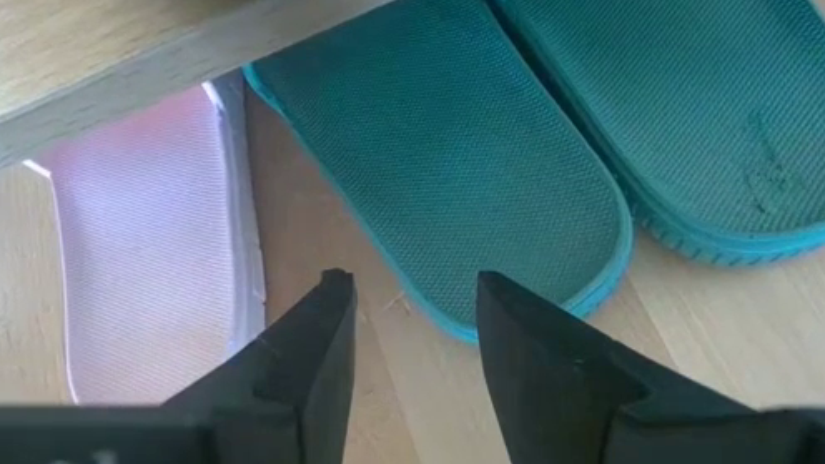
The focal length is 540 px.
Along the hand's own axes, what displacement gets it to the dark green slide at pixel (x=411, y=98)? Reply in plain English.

In the gripper's frame, the offset from the fingertips to the dark green slide at pixel (x=411, y=98) is 4 mm to the right, 23 mm up and 120 mm forward.

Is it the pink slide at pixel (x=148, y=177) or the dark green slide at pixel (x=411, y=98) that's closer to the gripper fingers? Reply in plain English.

When the pink slide at pixel (x=148, y=177) and the dark green slide at pixel (x=411, y=98) are compared by distance to the fingertips, the closer is the dark green slide.

